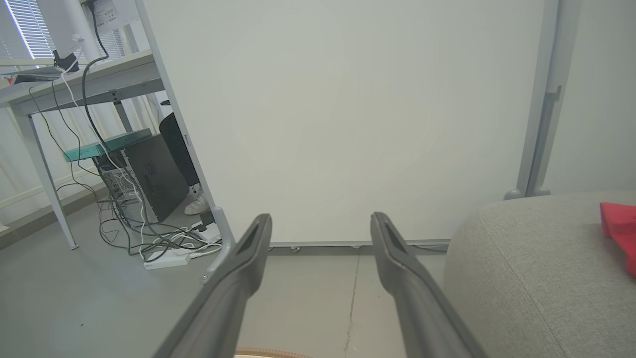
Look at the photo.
(1) Any idea how far the seat seen at (541,269) is from pixel (544,44)? Measure in centimeters. Roughly is fine.
Solution: 52 centimeters
(2) Next: the seat seen at (541,269) or the computer tower seen at (149,179), which is closer to the camera?
Solution: The seat
(3) Which is further off, pixel (544,44) or pixel (114,138)?
Solution: Pixel (114,138)
(4) How far off is pixel (306,259) from whoever took this picture? Measure in centimeters. Roughly is fine.
Solution: 82 centimeters
(5) How far away does pixel (555,129) sit from the point where this was shot? Measure in centimeters. Roughly is fine.
Solution: 56 centimeters
(6) From the camera's point of view, is pixel (380,157) more than 100 centimeters away? (yes/no)
Solution: No
